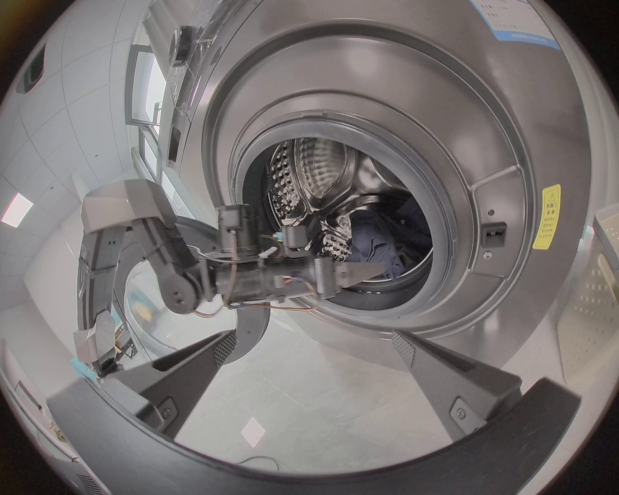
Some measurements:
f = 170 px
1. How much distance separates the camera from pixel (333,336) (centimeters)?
Close to 44.8 cm.
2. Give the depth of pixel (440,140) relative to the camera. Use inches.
Roughly 3.3 in.
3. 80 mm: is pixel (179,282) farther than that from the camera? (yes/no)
Yes
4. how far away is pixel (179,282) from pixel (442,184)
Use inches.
About 10.7 in, straight-line.
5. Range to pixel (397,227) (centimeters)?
Maybe 34.6 cm.
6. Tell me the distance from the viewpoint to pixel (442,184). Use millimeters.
100 mm.
